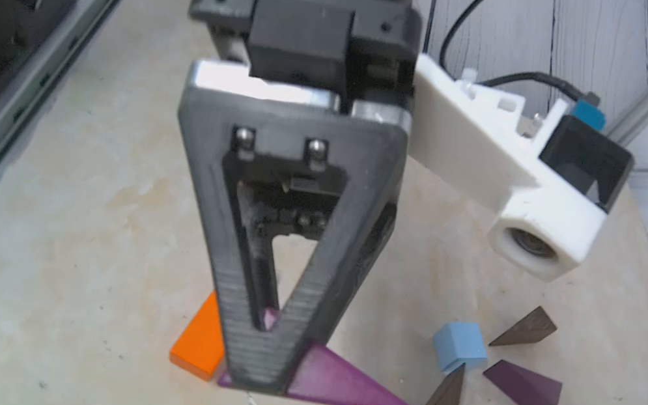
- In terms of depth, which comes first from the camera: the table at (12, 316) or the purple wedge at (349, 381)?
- The purple wedge.
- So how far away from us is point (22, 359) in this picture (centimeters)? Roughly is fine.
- 27 cm.
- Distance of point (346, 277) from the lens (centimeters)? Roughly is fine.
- 13 cm.
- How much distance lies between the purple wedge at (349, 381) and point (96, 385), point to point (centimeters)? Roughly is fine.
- 21 cm.
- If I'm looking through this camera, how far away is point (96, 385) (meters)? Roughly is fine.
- 0.27 m.
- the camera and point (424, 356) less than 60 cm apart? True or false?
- True.
